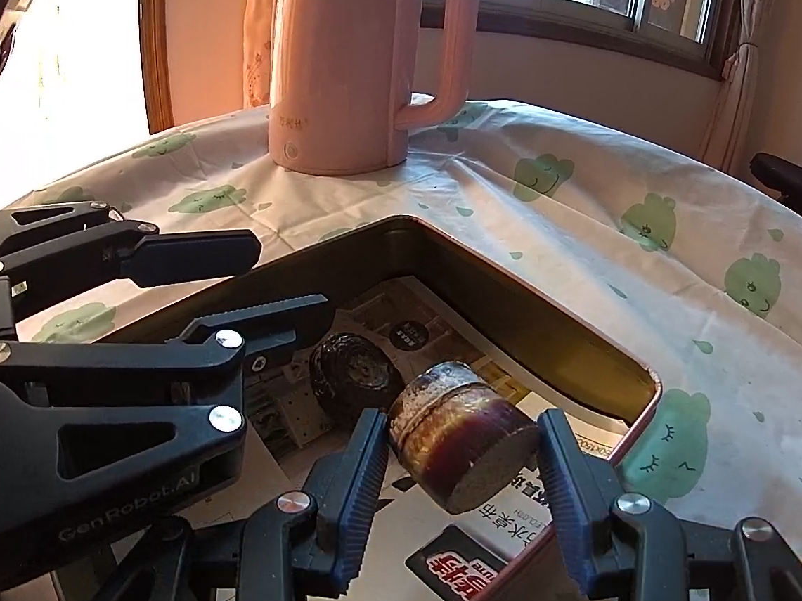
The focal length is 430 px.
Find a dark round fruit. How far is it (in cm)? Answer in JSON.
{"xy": [353, 369], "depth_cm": 15.8}
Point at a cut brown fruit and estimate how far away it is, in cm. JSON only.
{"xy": [462, 443], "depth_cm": 9.7}
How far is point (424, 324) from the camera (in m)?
0.21
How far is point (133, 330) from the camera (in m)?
0.13
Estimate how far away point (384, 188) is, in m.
0.34
